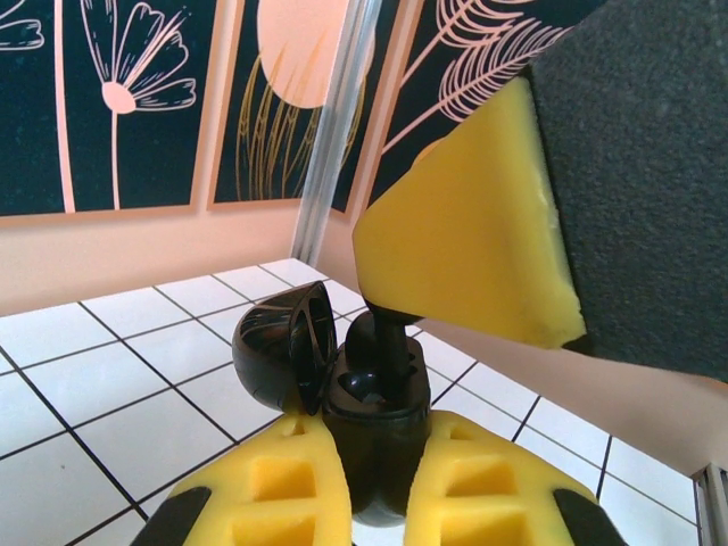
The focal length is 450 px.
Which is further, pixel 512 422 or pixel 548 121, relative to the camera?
pixel 512 422

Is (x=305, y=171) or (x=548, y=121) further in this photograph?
(x=305, y=171)

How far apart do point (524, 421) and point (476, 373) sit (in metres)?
0.10

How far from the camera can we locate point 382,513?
0.08 metres

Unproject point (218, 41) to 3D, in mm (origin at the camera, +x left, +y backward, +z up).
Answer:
(186, -581, 304)

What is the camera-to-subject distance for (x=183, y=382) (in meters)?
0.47

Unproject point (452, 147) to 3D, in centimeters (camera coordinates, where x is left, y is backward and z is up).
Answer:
(-1.2, -6.1, 1.7)

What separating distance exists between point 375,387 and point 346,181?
30.92 inches

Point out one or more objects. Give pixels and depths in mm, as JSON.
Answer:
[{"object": "black earbud", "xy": [381, 341], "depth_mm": 90}, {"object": "black charging case", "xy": [375, 398], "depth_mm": 84}, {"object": "aluminium post", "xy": [330, 125], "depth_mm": 815}]

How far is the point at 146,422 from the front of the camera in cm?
41.2

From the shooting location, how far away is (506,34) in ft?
2.14

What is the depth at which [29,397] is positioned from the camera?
402 mm

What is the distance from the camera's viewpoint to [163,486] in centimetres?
35.9

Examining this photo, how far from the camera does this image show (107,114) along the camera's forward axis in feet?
1.66

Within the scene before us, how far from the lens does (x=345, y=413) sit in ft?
0.26

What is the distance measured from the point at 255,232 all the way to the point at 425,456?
0.75 metres

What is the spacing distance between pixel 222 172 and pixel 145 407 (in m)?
0.38

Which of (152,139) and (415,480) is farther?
(152,139)
